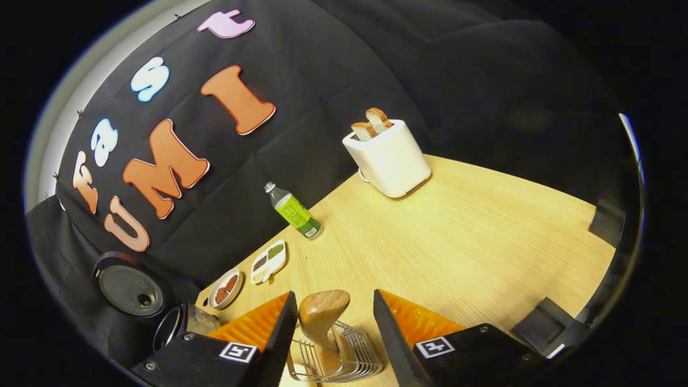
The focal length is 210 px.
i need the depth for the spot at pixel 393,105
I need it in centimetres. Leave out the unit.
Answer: 77.8
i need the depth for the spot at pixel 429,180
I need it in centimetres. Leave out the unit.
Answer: 46.0
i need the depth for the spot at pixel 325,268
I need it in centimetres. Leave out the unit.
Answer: 43.6
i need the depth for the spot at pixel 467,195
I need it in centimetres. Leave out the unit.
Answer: 34.3
